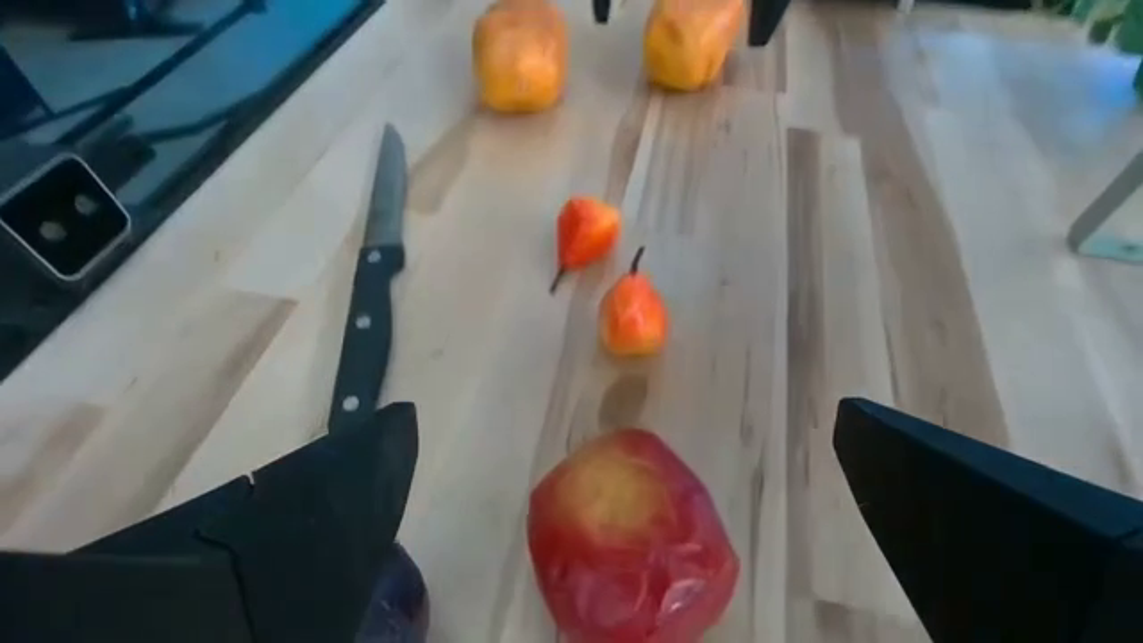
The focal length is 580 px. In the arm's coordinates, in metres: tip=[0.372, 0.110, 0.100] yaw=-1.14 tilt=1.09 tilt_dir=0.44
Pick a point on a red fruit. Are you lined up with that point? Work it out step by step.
Red fruit: pixel (629, 543)
Where the gripper would land if lowered straight down: (626, 527)
Offset right in the image ≈ 0.001 m
Offset up in the image ≈ -0.004 m
Image right, in the arm's axes = (cos(yaw), sin(yaw)) = (cos(-1.14), sin(-1.14)) = (0.418, -0.909)
Image up, in the arm's axes = (-sin(yaw), cos(yaw)) = (0.909, 0.418)
Move = offset right × image right + offset up × image up = 0.001 × (0.418, -0.909) + (-0.004) × (0.909, 0.418) = (-0.003, -0.003) m
Goal = tip + move = (0.372, 0.110) + (-0.003, -0.003) = (0.369, 0.107) m
Distance to move = √((-0.003)² + (-0.003)²) = 0.004 m
Lined up (within 0.02 m)? 0.004 < 0.02, so yes
